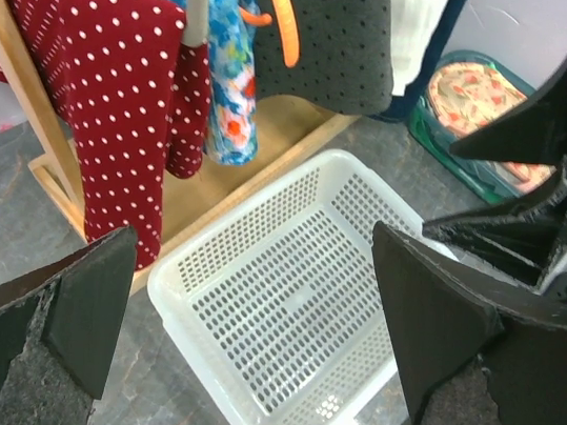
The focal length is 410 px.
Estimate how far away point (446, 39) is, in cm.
56.9
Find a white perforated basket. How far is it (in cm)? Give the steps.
Location: (167, 285)
Edges: (245, 202), (375, 396)
Apparent size = sqrt((375 - 245)^2 + (396 - 202)^2) = 234 px
Physical size ≈ 27.1 cm
Distance = focal length * physical size / apparent size = 410 * 27.1 / 234 = 47.5 cm
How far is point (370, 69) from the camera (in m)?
0.40
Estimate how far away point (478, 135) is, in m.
0.33
